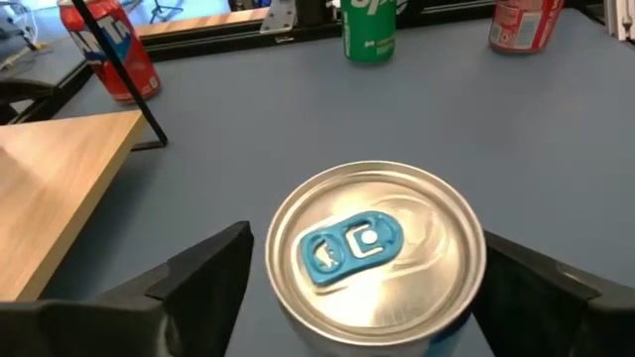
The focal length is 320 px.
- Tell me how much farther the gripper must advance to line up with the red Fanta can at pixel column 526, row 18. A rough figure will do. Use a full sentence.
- The gripper's remaining advance to be level with the red Fanta can at pixel column 526, row 18 is 29 cm.
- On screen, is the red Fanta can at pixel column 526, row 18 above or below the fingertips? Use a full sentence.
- In the shot, the red Fanta can at pixel column 526, row 18 is above the fingertips.
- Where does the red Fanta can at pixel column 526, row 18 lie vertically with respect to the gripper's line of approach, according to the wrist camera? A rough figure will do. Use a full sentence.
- Viewed through the wrist-mounted camera, the red Fanta can at pixel column 526, row 18 is displaced vertically from the gripper's boresight by 10 cm up.
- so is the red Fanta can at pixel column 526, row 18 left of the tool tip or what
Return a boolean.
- False
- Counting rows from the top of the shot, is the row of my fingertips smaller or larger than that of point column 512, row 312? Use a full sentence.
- The row number is smaller for the fingertips.
